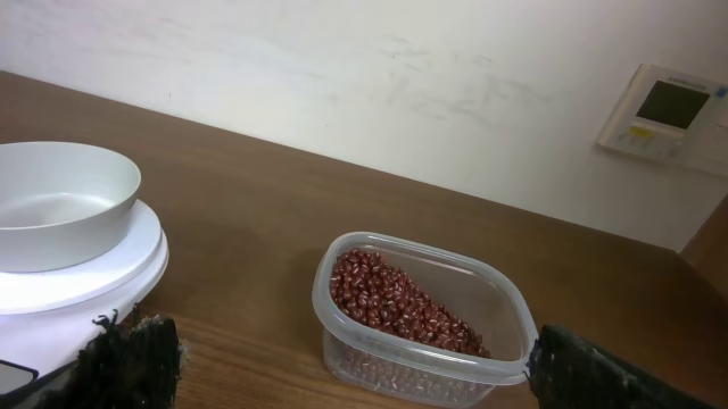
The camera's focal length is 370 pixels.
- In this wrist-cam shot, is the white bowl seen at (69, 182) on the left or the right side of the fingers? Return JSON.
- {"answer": "left"}
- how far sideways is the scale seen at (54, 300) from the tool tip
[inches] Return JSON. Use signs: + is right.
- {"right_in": -7.8}
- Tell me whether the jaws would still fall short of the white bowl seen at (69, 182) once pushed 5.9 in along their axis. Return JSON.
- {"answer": true}
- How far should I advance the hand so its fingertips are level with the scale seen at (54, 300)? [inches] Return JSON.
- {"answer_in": 4.5}
